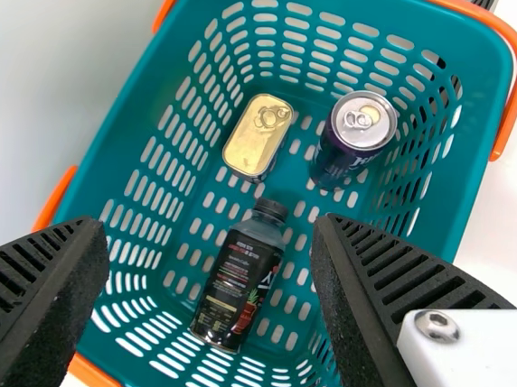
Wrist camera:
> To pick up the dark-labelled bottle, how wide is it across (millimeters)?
61mm
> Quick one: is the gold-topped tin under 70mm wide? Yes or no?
yes
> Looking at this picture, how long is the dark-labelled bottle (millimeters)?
161mm
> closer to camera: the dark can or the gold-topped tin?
the dark can
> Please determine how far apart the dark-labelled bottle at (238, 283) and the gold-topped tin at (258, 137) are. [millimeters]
168mm
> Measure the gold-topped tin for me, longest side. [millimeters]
103mm
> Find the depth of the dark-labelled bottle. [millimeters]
359mm
